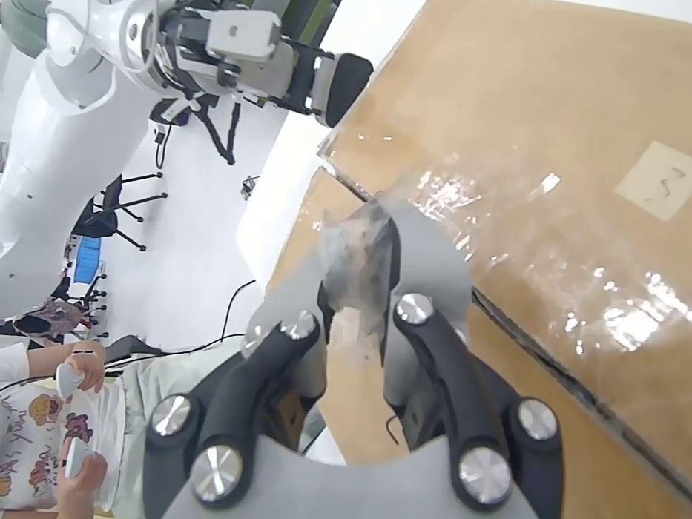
Confirm or deny: the small paper tag at column 662, row 181 is wider than 3.7 cm. (yes/no)
no
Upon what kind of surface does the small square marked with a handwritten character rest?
It rests on a flat, brown surface that resembles cardboard.
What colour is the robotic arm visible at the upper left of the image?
The robotic arm is predominantly white.
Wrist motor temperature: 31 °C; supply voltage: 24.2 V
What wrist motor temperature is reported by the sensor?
31 °C
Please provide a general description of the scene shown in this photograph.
A two-fingered robotic gripper is holding part of a crumpled sheet of clear plastic above a brown, cardboard-like surface. A white robotic arm is visible at the upper left, and a person holding a white device in each hand appears at the lower left. Black chairs stand on a pale floor in the background.
